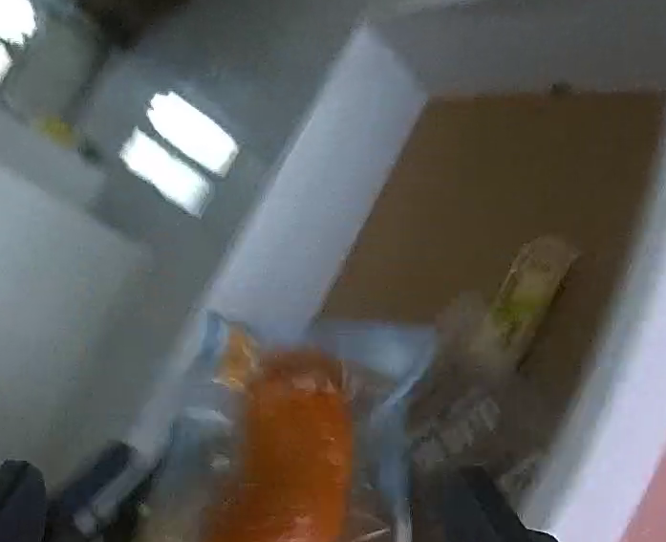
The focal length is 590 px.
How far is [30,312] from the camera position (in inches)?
80.61

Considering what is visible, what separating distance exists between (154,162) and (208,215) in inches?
33.39

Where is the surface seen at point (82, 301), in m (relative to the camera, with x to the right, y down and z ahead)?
(-0.969, 0.112, 2.159)

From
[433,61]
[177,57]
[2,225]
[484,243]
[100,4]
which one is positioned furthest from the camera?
[100,4]

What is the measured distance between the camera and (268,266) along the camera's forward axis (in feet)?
1.341

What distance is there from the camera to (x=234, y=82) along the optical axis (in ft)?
8.149

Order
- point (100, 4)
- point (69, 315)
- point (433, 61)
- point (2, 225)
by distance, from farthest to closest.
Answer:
point (100, 4) > point (69, 315) > point (2, 225) > point (433, 61)

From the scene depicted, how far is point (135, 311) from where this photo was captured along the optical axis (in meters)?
2.213

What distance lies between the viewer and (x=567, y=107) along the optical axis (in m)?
0.367

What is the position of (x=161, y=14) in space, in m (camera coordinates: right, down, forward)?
(-1.224, -1.964, 4.062)

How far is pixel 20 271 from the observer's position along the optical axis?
78.32 inches

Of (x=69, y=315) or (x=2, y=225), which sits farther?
(x=69, y=315)

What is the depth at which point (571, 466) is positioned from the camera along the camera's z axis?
16.7cm

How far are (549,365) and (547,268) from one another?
55 mm

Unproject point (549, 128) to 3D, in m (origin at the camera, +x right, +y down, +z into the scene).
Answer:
(0.147, -0.095, 0.371)

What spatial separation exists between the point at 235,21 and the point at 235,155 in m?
1.176

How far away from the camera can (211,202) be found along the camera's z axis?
2.127m

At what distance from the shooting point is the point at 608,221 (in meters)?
0.311

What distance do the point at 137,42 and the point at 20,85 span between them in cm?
103.1

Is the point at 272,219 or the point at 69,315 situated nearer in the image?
the point at 272,219

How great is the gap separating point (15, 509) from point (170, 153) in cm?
270.0

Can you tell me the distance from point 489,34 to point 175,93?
2923 mm
